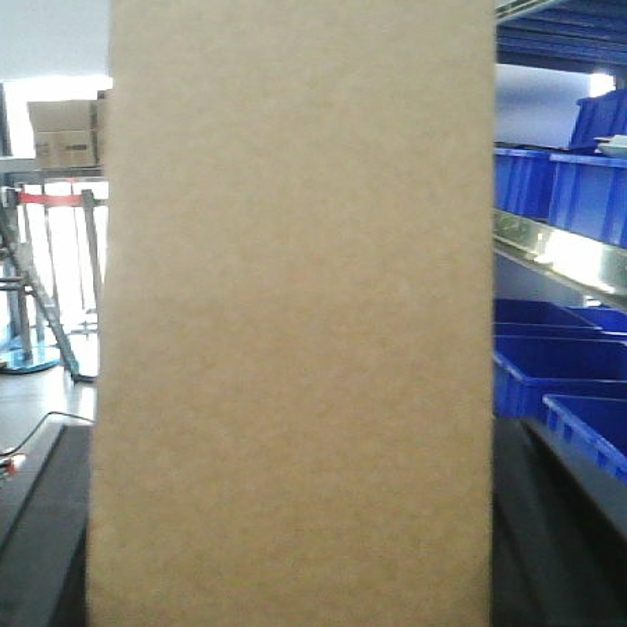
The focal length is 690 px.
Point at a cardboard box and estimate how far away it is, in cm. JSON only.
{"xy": [296, 243], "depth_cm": 8.0}
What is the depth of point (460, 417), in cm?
8.0
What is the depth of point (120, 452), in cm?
7.8
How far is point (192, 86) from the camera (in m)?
0.080
